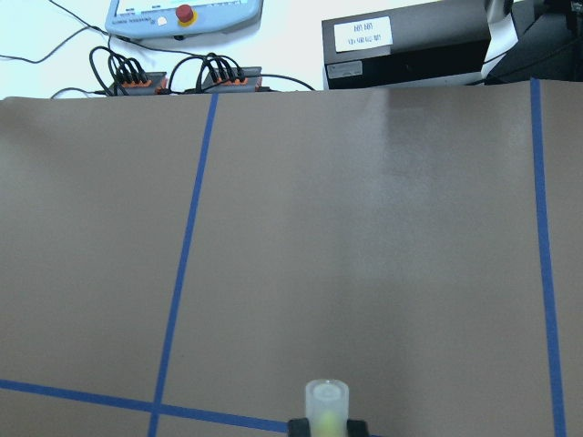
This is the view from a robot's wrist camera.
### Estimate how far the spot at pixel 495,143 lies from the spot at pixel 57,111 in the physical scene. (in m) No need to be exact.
0.61

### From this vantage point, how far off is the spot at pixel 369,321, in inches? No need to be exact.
18

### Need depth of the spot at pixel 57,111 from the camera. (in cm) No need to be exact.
63

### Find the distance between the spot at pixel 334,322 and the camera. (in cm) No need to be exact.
45

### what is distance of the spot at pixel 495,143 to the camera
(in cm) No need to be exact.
48

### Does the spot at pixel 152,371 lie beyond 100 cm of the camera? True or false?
False.

